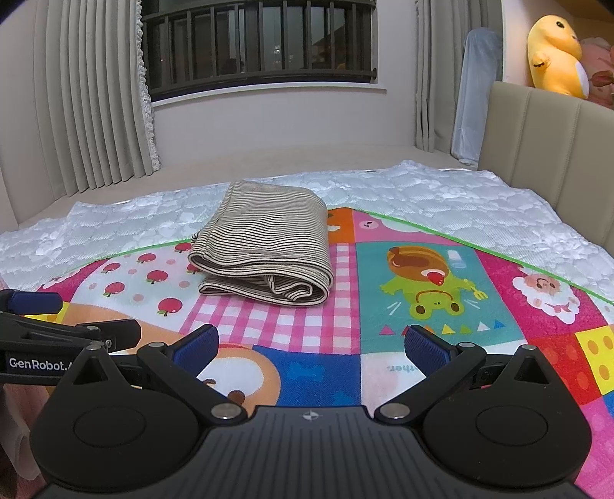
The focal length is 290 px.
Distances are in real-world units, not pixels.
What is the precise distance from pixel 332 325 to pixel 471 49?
5.473 feet

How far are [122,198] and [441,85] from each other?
1.744 meters

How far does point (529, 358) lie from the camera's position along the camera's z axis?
0.066 meters

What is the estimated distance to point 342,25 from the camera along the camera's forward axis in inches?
47.76

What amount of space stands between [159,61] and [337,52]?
1.017 m

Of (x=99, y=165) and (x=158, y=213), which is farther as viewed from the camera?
(x=99, y=165)

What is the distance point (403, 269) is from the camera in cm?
36.5

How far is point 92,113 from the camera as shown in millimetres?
1020

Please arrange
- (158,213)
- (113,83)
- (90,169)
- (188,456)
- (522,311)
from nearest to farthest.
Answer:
(188,456) → (522,311) → (158,213) → (113,83) → (90,169)

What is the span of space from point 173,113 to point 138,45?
462 mm

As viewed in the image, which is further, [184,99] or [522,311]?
[184,99]

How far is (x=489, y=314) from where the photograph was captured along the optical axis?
287 millimetres

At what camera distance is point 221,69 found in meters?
1.263

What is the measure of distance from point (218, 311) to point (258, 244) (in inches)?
3.60

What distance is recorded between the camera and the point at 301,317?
0.308 meters

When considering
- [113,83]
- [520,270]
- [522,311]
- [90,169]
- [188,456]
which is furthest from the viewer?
[90,169]

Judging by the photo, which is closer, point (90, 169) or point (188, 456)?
point (188, 456)

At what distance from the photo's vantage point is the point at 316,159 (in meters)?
1.277

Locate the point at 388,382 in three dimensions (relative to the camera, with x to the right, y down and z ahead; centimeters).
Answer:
(7.1, 11.0, 23.5)

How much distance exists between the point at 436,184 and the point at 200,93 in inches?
49.26

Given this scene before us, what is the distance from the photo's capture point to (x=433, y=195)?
59.7cm

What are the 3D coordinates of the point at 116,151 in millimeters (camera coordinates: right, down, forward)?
(-1010, -567, 1165)

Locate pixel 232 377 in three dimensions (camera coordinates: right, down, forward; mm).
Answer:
(-71, 106, 239)
